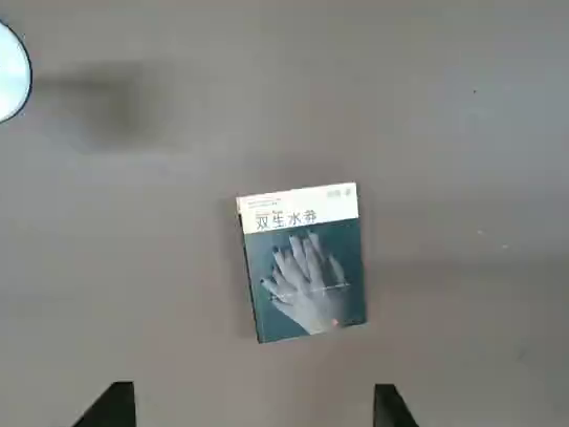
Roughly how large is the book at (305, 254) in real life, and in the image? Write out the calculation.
Physical size: about 20.8 cm
Opposite edges: (295, 189), (317, 332)
Size in pixels = sqrt((317 - 295)^2 + (332 - 189)^2) = 145 px
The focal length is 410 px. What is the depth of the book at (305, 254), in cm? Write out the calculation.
Depth = focal length * physical size / size in pixels = 410 * 20.8 / 145 = 58.8 cm
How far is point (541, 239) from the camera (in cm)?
58.6
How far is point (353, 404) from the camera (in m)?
0.652
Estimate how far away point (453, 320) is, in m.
0.616
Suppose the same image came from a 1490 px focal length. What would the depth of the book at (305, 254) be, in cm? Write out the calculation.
Depth = focal length * physical size / size in pixels = 1490 * 20.8 / 145 = 213.7 cm
